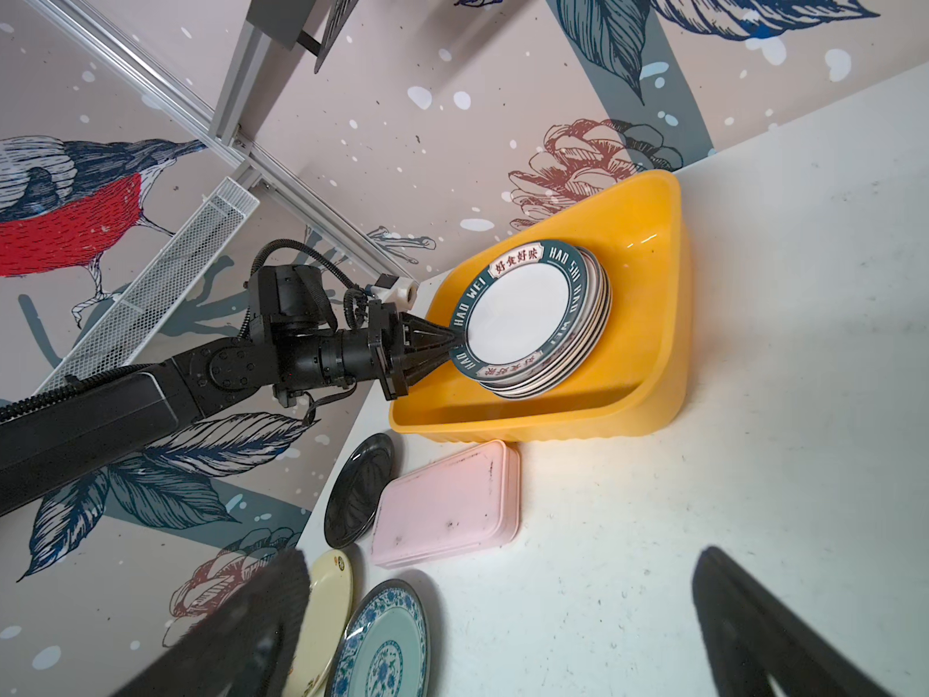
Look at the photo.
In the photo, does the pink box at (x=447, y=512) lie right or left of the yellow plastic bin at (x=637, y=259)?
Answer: left
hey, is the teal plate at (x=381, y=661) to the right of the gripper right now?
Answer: no
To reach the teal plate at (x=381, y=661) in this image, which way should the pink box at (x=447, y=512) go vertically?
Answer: down
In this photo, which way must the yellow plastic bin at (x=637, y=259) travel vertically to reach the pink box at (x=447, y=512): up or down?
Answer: down
